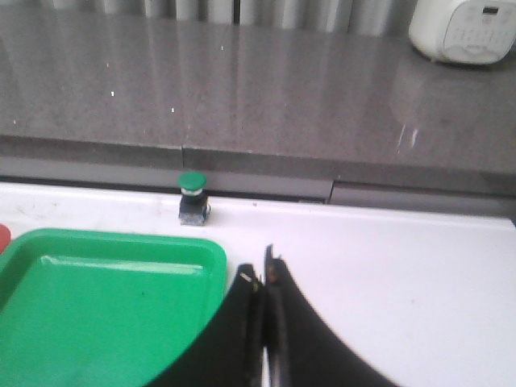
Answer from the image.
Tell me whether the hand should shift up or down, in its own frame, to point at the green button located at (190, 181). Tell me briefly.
The gripper should go down.
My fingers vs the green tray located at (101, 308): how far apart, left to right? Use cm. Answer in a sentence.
The sideways correction needed to align the end effector with the green tray located at (101, 308) is 17.8 cm to the left.
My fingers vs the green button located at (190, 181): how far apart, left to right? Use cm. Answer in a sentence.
The sideways correction needed to align the end effector with the green button located at (190, 181) is 9.3 cm to the left.
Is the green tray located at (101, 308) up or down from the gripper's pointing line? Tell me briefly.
Move down.
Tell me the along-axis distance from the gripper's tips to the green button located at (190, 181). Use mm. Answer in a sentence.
To be level with the green button located at (190, 181), the gripper must still advance 401 mm.
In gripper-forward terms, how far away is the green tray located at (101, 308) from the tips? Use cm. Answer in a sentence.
Along the gripper's pointing direction, the green tray located at (101, 308) lies ahead of the fingertips by 27.3 cm.
